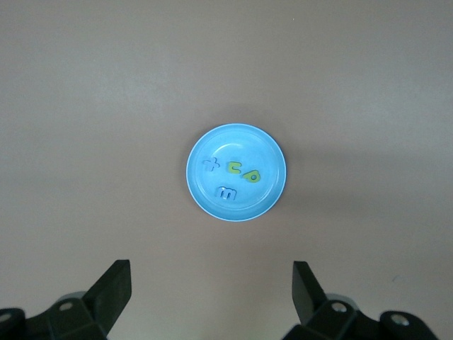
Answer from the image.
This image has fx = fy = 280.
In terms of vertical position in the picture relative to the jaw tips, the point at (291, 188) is further up.
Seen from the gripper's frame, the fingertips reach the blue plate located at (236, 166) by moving 2.6 centimetres right, 4.1 centimetres up and 40.6 centimetres forward.
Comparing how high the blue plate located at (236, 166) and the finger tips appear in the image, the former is higher.
